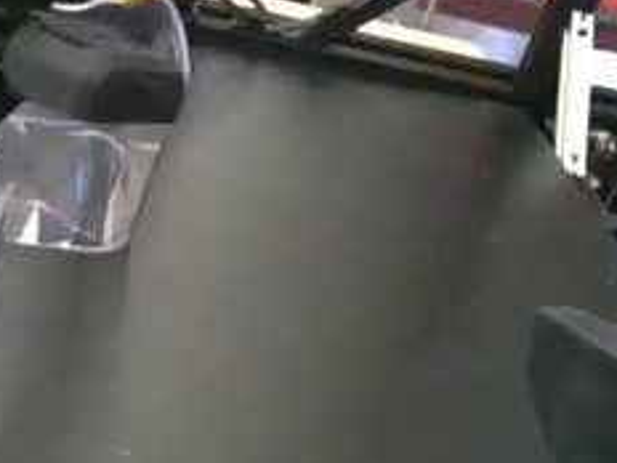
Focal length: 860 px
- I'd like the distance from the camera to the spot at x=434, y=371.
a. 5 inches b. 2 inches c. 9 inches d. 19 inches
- d. 19 inches
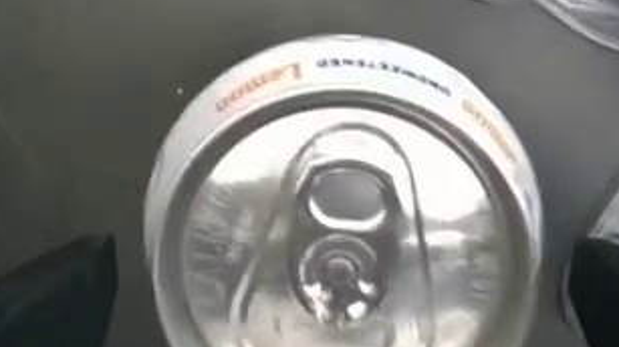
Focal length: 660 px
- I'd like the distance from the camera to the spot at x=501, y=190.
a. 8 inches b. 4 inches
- b. 4 inches
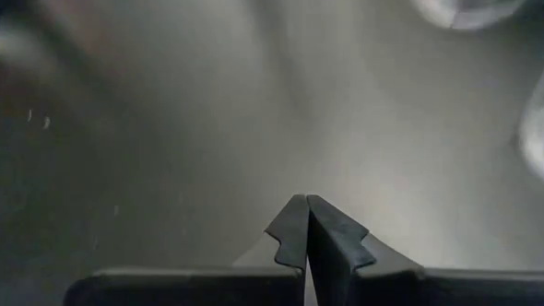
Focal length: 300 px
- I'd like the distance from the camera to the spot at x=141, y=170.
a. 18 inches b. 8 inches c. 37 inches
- b. 8 inches
